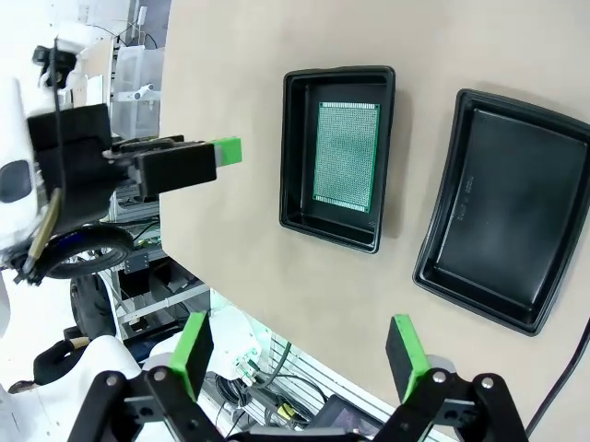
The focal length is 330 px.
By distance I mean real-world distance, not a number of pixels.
What distance separates the point at 491,112 from the point at 490,340?
22.8 cm
Where along the depth axis is the point at 491,112, counting from the camera?
24.8 cm
As seen in the photo, which lies farther from the camera: the point at 152,184 or the point at 526,215?
the point at 526,215
If I drew a straight line from the point at 261,157 to the point at 426,319, how long would it be?
30.5 cm
Guess how far the point at 490,340 is from the lens.
29.0 cm
i need the depth for the point at 261,157
45.7 cm
